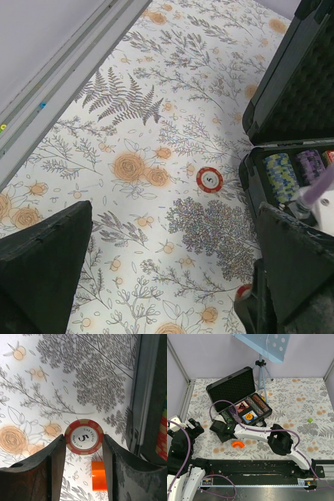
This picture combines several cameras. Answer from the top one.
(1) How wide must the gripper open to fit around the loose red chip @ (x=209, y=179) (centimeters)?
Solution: approx. 4 cm
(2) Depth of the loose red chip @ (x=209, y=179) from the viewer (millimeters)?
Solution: approx. 432 mm
